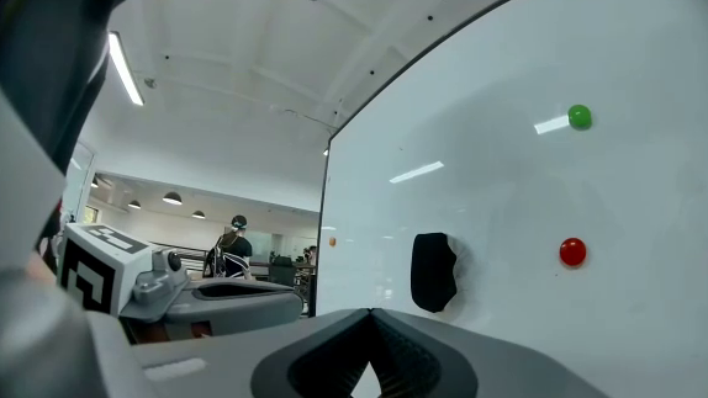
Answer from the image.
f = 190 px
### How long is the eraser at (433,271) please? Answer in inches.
approximately 4.5 in

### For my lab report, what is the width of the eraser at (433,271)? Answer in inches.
approximately 2.4 in

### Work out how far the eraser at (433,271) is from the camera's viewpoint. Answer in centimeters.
approximately 24.5 cm

